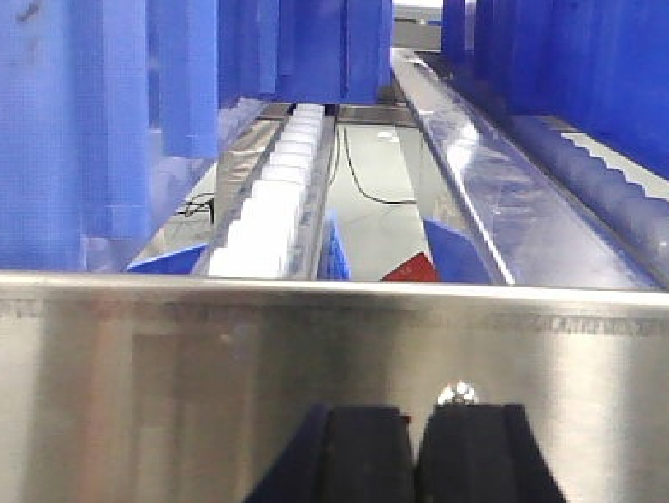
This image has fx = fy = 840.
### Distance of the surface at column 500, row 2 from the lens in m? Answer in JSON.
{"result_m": 0.67}

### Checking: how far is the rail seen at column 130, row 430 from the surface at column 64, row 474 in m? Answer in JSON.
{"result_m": 0.02}

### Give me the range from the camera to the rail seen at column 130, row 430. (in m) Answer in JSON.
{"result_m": 0.20}

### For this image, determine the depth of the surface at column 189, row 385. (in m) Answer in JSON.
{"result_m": 0.20}

